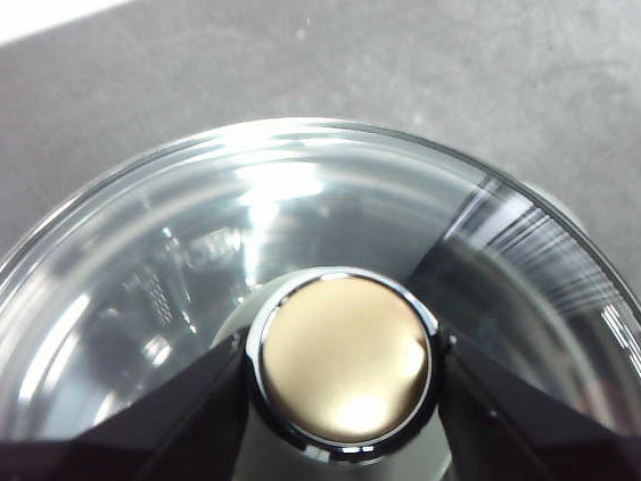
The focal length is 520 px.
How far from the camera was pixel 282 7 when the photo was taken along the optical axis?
0.54 metres

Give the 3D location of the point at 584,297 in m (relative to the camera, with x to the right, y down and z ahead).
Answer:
(0.100, 0.021, 0.192)

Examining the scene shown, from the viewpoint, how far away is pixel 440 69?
49.9cm

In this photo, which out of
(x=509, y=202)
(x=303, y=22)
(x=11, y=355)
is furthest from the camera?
(x=303, y=22)

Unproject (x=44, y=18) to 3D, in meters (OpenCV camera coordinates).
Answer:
(-0.252, -0.204, 0.486)

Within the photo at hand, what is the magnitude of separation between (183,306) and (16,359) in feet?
0.19

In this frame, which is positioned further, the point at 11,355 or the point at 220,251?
the point at 220,251

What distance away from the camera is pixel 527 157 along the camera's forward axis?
0.44 meters

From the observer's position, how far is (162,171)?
209 mm

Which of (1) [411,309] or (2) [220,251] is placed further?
(2) [220,251]

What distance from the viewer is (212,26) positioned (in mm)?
511

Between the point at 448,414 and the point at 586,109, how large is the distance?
46.0cm

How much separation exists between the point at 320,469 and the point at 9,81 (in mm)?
465

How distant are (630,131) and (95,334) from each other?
475 mm

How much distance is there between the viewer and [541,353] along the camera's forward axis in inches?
7.73

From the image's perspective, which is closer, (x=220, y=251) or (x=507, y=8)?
(x=220, y=251)

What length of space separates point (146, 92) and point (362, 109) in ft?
0.62

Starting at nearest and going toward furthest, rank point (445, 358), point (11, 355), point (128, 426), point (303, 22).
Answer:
1. point (128, 426)
2. point (445, 358)
3. point (11, 355)
4. point (303, 22)

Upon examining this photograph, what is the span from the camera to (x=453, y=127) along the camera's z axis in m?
0.46

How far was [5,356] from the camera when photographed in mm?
180

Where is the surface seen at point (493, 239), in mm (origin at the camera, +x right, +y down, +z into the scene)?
(70, 0, 208)

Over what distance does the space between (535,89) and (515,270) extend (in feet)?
1.16

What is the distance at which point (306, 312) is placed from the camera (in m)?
0.11
